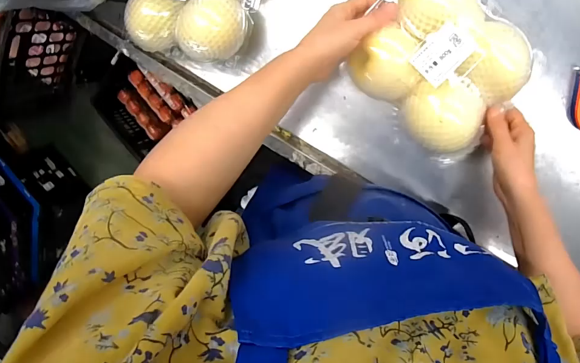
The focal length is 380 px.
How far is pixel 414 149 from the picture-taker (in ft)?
1.594

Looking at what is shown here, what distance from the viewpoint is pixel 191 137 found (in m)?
0.310

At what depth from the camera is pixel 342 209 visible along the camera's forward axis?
0.357m

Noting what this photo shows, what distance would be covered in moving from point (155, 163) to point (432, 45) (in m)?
0.288

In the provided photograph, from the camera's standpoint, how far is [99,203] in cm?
23.4

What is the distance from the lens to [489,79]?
0.340m

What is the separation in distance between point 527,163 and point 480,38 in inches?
5.75

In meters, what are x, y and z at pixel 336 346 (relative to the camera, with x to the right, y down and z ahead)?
(0.021, 0.083, 0.173)

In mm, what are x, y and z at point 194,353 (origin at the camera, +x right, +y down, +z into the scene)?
(-55, 94, 186)

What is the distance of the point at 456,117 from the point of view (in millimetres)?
378

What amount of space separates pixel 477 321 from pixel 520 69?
0.274 metres

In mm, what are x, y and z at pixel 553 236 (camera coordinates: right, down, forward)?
(275, 64, 322)

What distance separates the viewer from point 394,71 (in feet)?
1.249

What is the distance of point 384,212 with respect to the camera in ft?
1.164

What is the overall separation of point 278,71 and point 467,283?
0.817 feet

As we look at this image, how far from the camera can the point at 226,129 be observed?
319 millimetres
